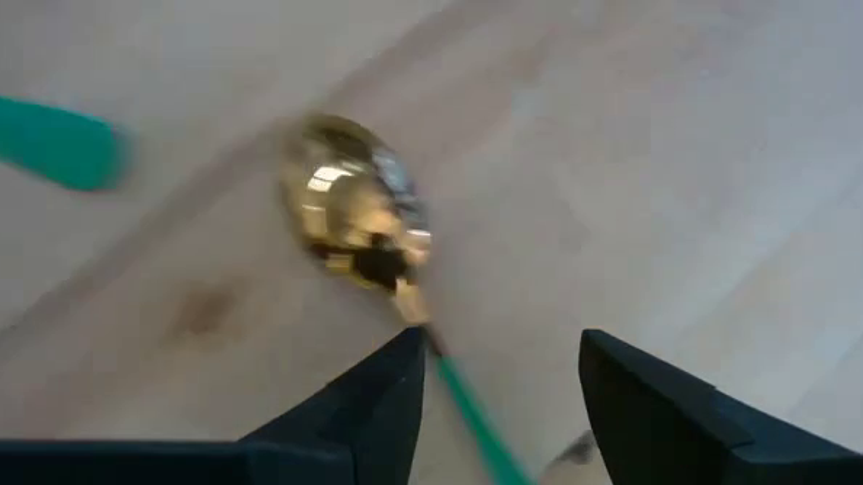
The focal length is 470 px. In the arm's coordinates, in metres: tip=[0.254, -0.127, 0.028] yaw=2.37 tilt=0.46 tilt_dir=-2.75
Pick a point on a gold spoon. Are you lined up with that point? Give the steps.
Gold spoon: at (358, 205)
Spot straight below the gripper: (461, 337)
Error right in the image ≈ -0.031 m
Error up in the image ≈ 0.037 m
Image right, in the arm's axes = (cos(yaw), sin(yaw)) = (cos(2.37), sin(2.37)) = (-0.717, 0.697)
Image up, in the arm's axes = (-sin(yaw), cos(yaw)) = (-0.697, -0.717)
Move = error right × image right + error up × image up = -0.031 × (-0.717, 0.697) + 0.037 × (-0.697, -0.717) = (-0.004, -0.048) m
New position = tip + move = (0.254, -0.127) + (-0.004, -0.048) = (0.250, -0.175) m
Distance to move = √((-0.004)² + (-0.048)²) = 0.048 m
Lined up (within 0.02 m)? 0.048 ≥ 0.02, so no
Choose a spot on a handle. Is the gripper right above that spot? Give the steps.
Handle: at (471, 414)
Spot straight below the gripper: (461, 337)
Error right in the image ≈ 0.003 m
Error up in the image ≈ -0.022 m
Image right, in the arm's axes = (cos(yaw), sin(yaw)) = (cos(2.37), sin(2.37)) = (-0.717, 0.697)
Image up, in the arm's axes = (-sin(yaw), cos(yaw)) = (-0.697, -0.717)
Move = error right × image right + error up × image up = 0.003 × (-0.717, 0.697) + (-0.022) × (-0.697, -0.717) = (0.013, 0.018) m
New position = tip + move = (0.254, -0.127) + (0.013, 0.018) = (0.267, -0.109) m
Distance to move = √(0.013² + 0.018²) = 0.022 m
Lined up (within 0.02 m)? 0.022 ≥ 0.02, so no
